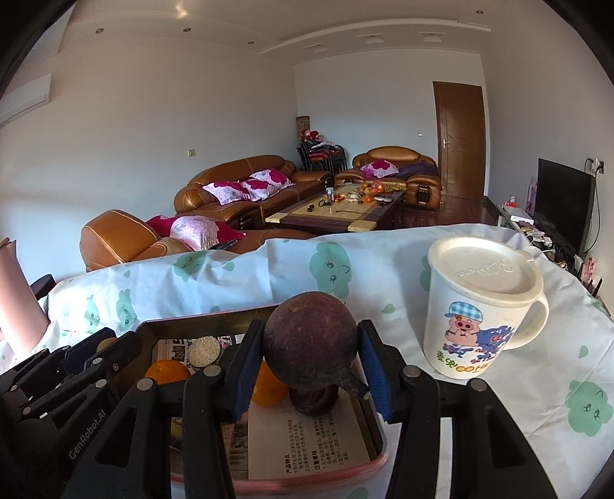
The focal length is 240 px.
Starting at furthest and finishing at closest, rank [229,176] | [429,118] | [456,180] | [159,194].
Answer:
[456,180] → [429,118] → [229,176] → [159,194]

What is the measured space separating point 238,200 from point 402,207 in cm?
162.5

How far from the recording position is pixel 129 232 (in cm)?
96.7

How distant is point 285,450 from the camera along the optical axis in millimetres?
125

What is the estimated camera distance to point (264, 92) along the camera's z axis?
310.1 centimetres

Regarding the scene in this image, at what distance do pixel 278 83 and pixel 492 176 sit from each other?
4039mm

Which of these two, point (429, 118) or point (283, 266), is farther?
point (429, 118)

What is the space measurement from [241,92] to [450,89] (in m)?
3.405

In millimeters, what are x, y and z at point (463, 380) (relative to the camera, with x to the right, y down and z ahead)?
(132, 100, 152)

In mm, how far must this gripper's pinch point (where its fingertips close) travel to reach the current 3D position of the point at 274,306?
85

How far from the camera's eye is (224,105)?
2559 mm

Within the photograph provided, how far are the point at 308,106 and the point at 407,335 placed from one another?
15.627ft

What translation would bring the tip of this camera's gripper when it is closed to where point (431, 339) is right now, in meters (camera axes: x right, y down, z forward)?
(0.099, 0.026, 0.040)

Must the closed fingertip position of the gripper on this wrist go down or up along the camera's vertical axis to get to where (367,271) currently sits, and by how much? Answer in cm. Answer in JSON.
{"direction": "up", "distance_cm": 2.9}

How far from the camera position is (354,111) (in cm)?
353.0

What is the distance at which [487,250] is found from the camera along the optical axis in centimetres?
16.1

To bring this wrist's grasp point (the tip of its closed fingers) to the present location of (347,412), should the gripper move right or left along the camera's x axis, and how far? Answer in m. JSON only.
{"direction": "right", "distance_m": 0.027}

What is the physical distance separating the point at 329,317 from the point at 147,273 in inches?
10.78

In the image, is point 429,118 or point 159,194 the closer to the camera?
point 159,194

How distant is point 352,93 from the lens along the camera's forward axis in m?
3.380

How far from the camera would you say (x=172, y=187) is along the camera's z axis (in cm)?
225.9

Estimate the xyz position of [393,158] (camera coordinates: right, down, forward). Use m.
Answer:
(1.321, -1.668, 3.293)

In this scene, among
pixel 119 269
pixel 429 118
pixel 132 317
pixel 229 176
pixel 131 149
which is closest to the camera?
pixel 132 317

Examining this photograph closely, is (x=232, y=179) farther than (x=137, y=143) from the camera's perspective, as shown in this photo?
Yes

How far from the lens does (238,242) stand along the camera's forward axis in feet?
4.831

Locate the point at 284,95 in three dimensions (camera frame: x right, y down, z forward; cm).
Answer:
(-47.2, -311.9, 351.0)

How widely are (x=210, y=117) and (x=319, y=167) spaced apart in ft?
6.493
